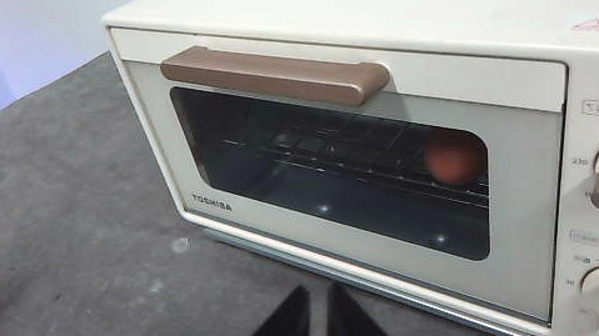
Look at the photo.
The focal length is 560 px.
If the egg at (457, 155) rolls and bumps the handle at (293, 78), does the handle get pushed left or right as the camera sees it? left
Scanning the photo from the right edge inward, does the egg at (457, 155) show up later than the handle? no
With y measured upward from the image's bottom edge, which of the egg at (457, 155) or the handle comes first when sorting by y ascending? the egg
